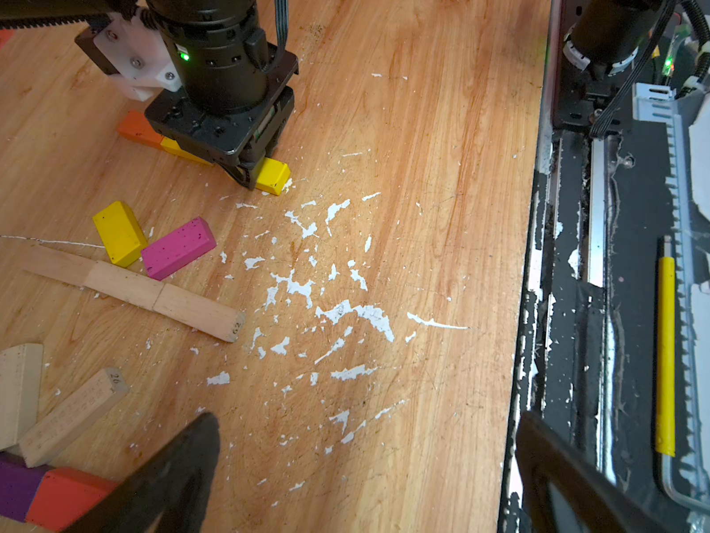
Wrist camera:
Relative to the yellow block at <117, 224>, the gripper is on the right.
Keeping the gripper fixed, to line up with it the orange block at <69, 493> would have to be pushed in this view to the right.
To place the orange block at <69, 493> at the magenta block at <191, 241>, the robot would have to move it horizontally to the right in the image.
Vertical direction in the photo, the orange block at <69, 493> to the yellow block at <117, 224>: up.
The vertical direction in the picture that takes the orange block at <69, 493> to the magenta block at <191, 241> is up.
